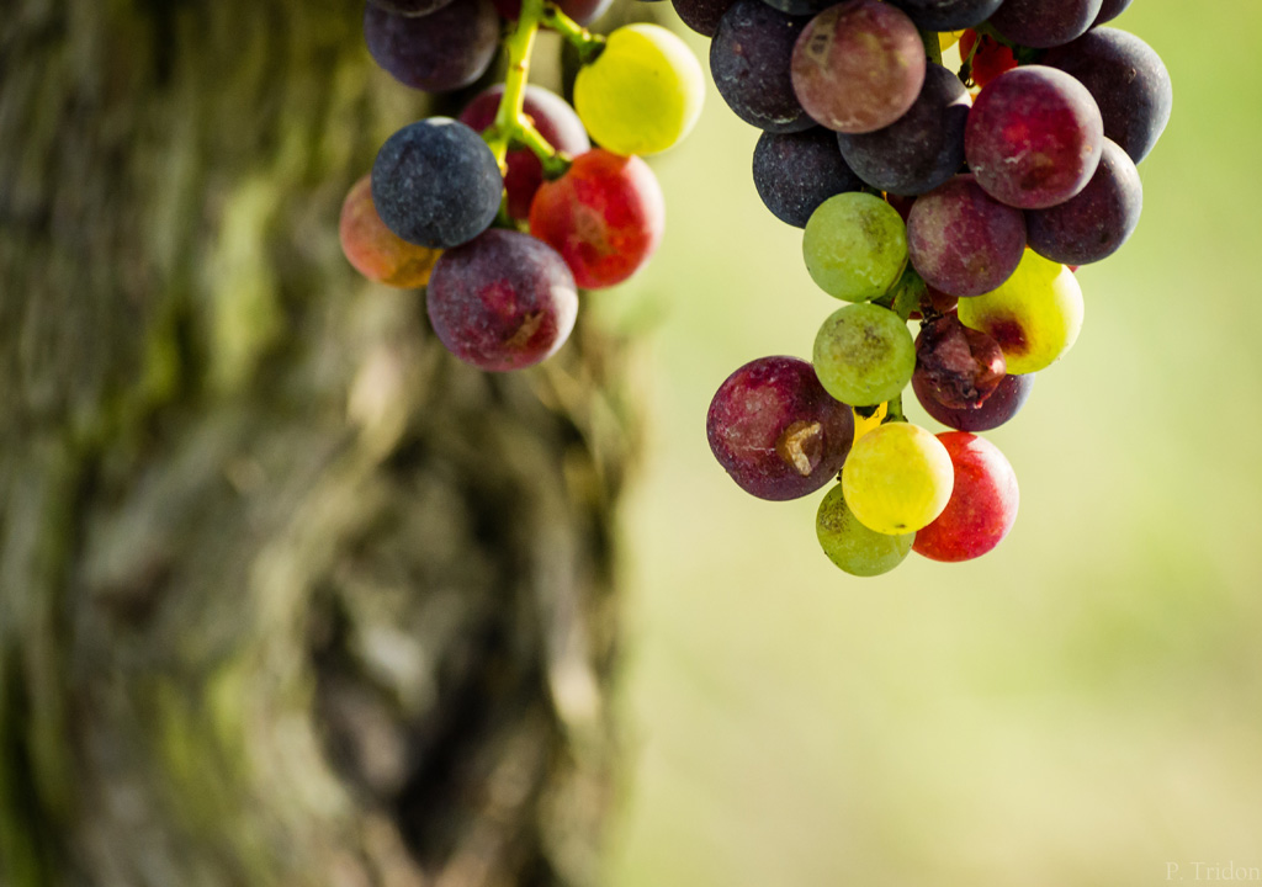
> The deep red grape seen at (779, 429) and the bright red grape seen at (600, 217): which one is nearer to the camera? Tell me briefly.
the deep red grape
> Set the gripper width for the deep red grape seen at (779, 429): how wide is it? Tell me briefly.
Maybe 0.014 m.
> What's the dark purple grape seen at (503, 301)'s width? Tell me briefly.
Probably around 0.016 m.
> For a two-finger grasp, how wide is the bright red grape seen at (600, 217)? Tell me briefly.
Around 0.016 m across.
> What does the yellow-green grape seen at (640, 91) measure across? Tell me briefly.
Maybe 0.014 m.
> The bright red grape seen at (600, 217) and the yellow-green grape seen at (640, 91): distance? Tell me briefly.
roughly 0.015 m
